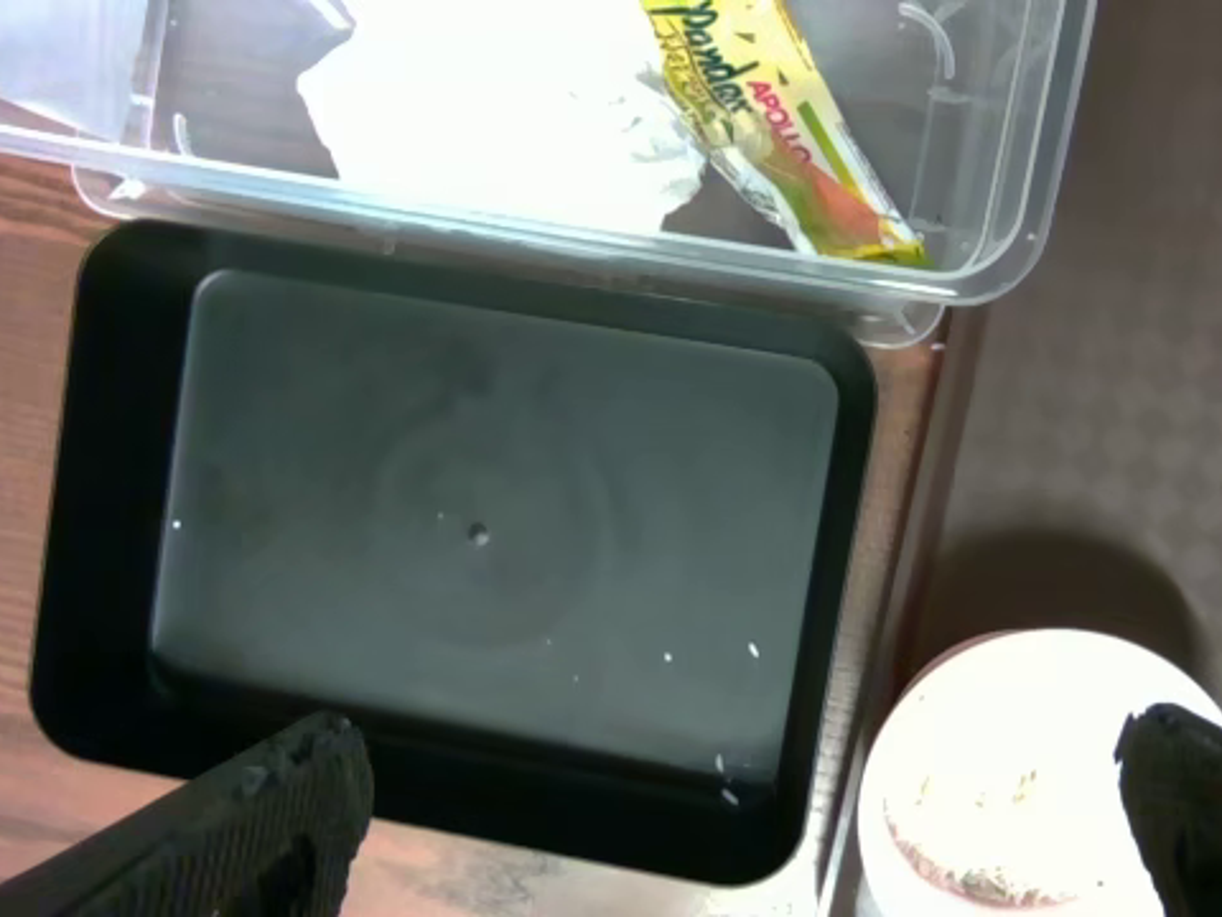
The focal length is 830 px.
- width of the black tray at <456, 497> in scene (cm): 19
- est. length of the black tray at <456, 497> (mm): 275
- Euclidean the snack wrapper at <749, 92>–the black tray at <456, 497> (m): 0.18
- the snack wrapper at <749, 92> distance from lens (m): 0.28
